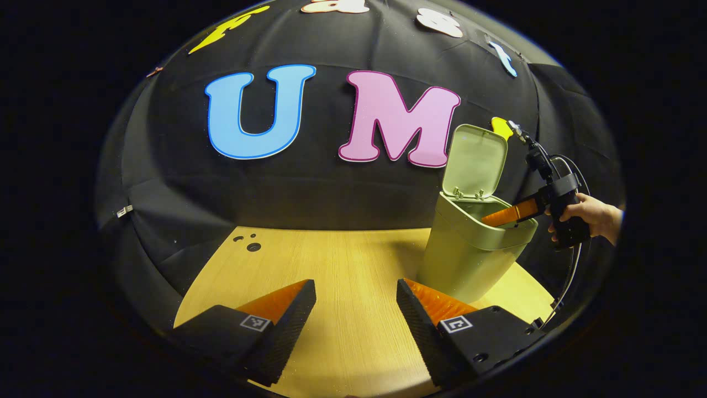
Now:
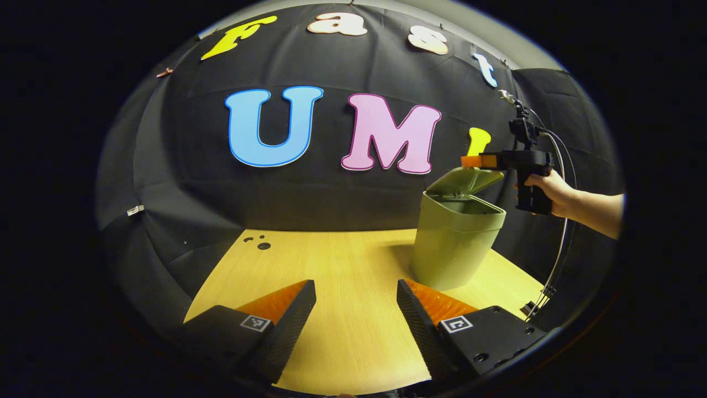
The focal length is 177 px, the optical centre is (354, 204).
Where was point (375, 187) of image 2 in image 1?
[380, 182]
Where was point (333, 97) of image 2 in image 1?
[328, 76]
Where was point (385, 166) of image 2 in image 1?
[393, 157]
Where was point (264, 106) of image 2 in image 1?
[247, 90]
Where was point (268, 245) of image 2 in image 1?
[259, 245]
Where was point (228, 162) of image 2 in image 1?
[212, 156]
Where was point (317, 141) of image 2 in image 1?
[309, 128]
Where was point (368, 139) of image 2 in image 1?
[371, 124]
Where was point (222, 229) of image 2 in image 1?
[212, 227]
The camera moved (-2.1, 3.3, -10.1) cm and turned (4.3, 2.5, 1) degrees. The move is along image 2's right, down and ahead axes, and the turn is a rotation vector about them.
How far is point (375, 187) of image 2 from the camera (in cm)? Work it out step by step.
In image 1: (380, 182)
Lens distortion: small
Without the rotation = (380, 182) rotated by (-4.3, -2.5, -1) degrees = (372, 195)
Disparity in y = 195 - 187 = 8 px, too small to triangulate
Depth by eye ≈ 64.8 cm
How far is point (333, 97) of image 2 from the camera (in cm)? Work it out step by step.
In image 1: (328, 76)
Lens distortion: too large to triangulate
Depth by eye ≈ 45.8 cm
